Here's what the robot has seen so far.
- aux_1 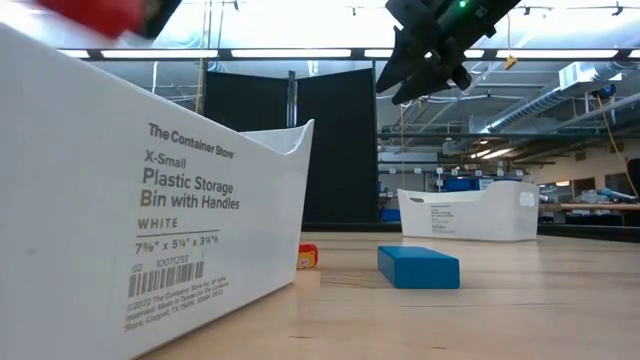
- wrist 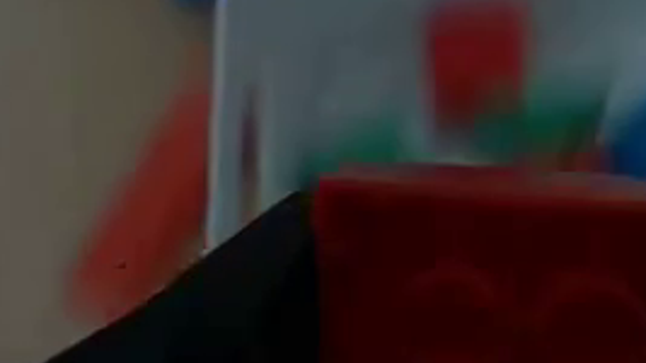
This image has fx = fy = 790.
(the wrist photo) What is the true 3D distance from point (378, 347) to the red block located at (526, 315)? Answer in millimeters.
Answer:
16 mm
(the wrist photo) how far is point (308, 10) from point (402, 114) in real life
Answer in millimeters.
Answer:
49 mm
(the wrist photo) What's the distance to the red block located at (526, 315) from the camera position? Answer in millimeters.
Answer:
85 mm
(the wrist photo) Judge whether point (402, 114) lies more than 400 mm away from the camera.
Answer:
no
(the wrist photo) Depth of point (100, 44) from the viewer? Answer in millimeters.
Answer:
285 mm
